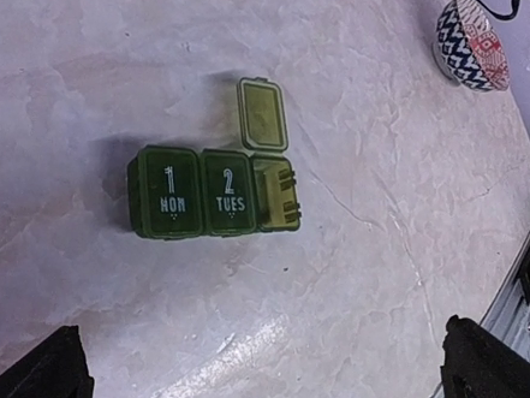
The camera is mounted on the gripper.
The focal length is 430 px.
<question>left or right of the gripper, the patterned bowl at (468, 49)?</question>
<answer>right</answer>
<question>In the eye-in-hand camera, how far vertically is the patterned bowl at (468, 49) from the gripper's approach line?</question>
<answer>0.3 centimeters up</answer>
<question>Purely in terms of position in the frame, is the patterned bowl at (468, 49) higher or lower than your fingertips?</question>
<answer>higher</answer>
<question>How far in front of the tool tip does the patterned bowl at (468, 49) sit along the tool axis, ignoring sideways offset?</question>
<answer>31.0 centimeters</answer>
